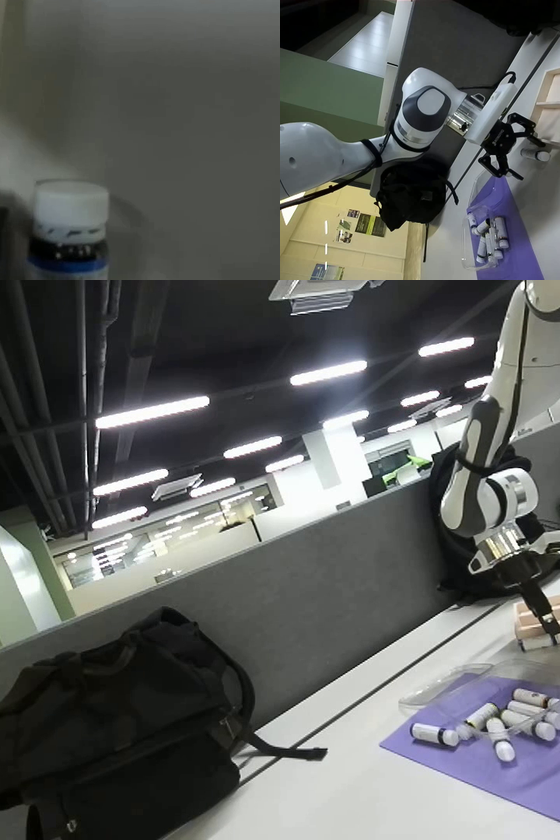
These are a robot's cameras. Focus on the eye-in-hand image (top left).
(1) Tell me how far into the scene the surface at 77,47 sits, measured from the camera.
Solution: About 6.9 inches.
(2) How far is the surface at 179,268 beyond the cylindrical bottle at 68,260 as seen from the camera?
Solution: The surface at 179,268 is farther by 1.8 inches.
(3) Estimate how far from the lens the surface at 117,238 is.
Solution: About 7.6 inches from the camera.
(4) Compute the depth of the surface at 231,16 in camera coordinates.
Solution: 7.9 inches or so.
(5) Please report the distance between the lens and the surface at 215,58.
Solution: 7.9 inches.
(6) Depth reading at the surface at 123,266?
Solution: Looks like 7.7 inches.
